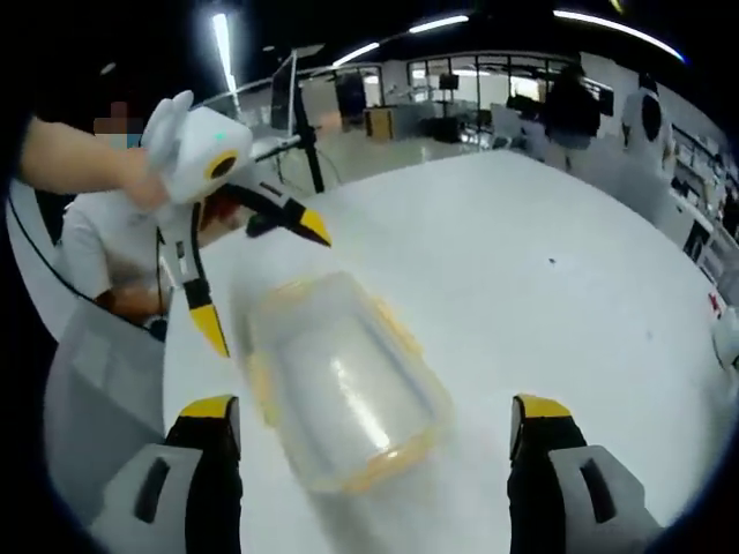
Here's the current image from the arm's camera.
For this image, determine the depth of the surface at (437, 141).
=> 376.5 centimeters
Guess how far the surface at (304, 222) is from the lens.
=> 23.7 centimeters
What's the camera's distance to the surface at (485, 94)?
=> 307.3 centimeters
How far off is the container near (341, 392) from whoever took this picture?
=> 21.3 centimeters
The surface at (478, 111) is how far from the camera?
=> 331.8 centimeters
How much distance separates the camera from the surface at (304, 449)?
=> 17.4 centimeters
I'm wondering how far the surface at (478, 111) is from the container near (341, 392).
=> 489.0 centimeters
